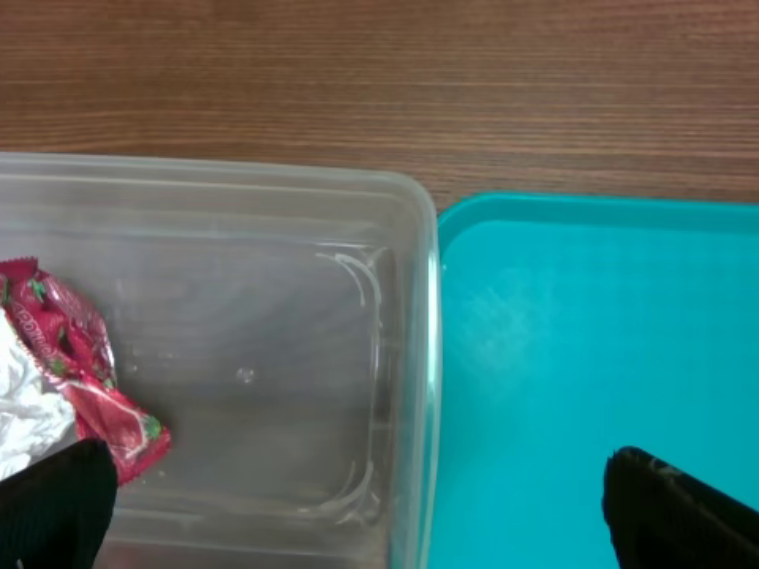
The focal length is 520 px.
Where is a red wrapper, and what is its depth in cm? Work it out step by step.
Position in the image: (56, 321)
Endpoints: (15, 259), (148, 467)
Size in the image = √((148 − 15)² + (467 − 259)²) = 247 px
Real size ≈ 13.0 cm
Depth = focal length × real size ÷ size in the image = 520 × 13.0 ÷ 247 = 27.4 cm
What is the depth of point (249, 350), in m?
0.307
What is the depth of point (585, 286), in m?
0.304
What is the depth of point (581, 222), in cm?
30.6
